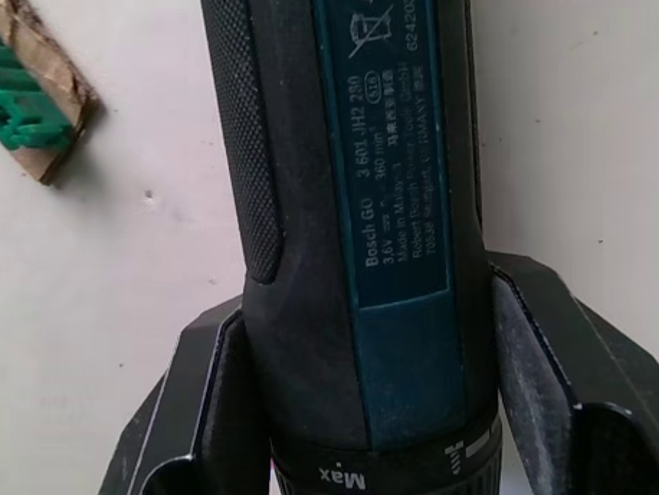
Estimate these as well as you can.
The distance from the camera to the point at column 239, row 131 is 71 mm.
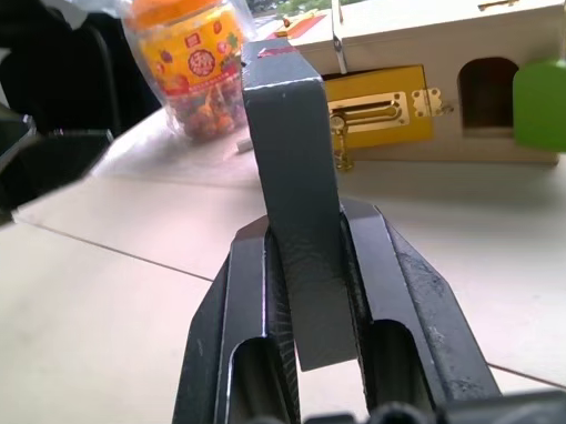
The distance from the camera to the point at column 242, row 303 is 70 mm.
